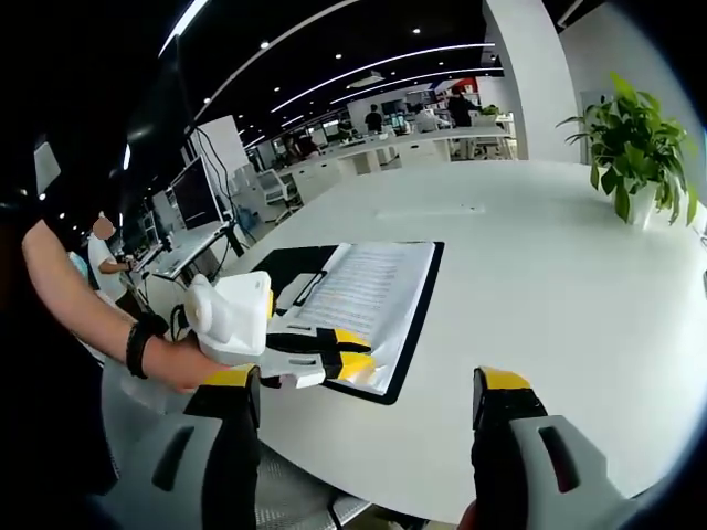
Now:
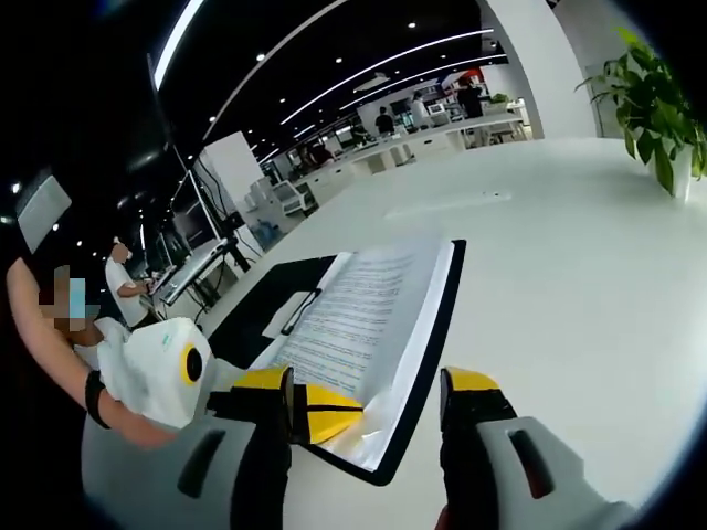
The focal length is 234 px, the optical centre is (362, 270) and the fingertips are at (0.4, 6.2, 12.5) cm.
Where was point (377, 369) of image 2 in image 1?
[380, 327]
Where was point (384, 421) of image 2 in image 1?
[389, 359]
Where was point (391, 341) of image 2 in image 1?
[389, 310]
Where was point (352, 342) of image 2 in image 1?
[360, 309]
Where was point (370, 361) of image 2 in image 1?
[374, 322]
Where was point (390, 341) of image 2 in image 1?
[388, 310]
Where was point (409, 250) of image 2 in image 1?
[400, 246]
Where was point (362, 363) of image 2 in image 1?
[368, 323]
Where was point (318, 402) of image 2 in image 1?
[346, 340]
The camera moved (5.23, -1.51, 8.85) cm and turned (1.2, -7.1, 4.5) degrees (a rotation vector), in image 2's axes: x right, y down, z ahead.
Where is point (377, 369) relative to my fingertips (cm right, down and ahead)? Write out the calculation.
Same point in image 1: (380, 327)
Lens distortion: too large to triangulate
Depth by eye ≈ 19.8 cm
Right of the camera ≈ 1.3 cm
Down from the camera ≈ 9.0 cm
From the fingertips = (right, down, depth) − fingertips = (1.3, 9.0, 19.8) − (0.4, 6.2, 12.5) = (0.9, 2.8, 7.3) cm
Would the fingertips close on that exact spot? no
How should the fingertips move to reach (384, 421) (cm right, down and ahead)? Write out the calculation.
Same point in image 1: (389, 359)
Lens distortion: too large to triangulate
Depth by eye ≈ 15.3 cm
Right of the camera ≈ 1.7 cm
Down from the camera ≈ 11.6 cm
From the fingertips = (right, down, depth) − fingertips = (1.7, 11.6, 15.3) − (0.4, 6.2, 12.5) = (1.3, 5.4, 2.8) cm
Would the fingertips close on that exact spot? no
